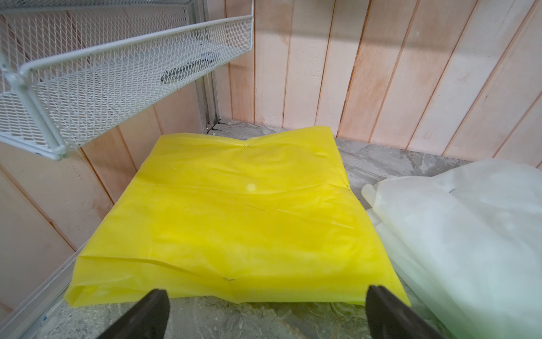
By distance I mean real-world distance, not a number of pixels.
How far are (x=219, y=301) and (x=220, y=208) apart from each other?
81 mm

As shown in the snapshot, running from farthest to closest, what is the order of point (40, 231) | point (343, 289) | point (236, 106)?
1. point (236, 106)
2. point (40, 231)
3. point (343, 289)

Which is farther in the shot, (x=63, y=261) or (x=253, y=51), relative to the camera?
(x=253, y=51)

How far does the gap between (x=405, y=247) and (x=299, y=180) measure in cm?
13.3

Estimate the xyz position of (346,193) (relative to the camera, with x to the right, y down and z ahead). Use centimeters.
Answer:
(8.4, 2.6, 23.5)

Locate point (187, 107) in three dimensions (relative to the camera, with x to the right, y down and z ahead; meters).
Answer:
(-0.166, -0.114, 0.417)

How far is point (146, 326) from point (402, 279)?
0.226 m

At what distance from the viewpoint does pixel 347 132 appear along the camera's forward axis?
0.441 metres

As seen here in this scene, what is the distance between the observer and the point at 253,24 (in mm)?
347

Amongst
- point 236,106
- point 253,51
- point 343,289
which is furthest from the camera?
point 236,106

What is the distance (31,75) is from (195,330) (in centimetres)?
18.7

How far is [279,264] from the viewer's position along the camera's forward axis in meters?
0.189

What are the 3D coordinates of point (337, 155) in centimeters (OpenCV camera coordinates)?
(8.9, -1.7, 28.3)

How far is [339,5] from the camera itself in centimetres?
33.4

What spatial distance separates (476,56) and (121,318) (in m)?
0.496

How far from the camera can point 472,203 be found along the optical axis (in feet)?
0.808

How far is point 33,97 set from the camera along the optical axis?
0.098m

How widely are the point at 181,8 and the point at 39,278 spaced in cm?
37.5

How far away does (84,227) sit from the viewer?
26.8 centimetres

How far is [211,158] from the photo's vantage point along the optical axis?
279 millimetres

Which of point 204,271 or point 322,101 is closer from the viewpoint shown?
point 204,271

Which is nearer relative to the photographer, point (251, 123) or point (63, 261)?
point (63, 261)

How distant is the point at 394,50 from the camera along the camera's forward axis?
0.352 meters
